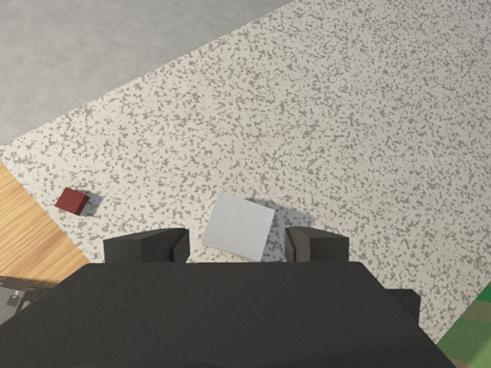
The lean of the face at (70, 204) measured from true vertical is 90 degrees.
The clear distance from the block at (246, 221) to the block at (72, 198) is 6.4 inches.
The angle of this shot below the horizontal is 72 degrees.
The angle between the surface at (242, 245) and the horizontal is 0 degrees.
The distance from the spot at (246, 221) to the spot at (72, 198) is 9.0 inches.
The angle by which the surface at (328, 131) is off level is 0 degrees.
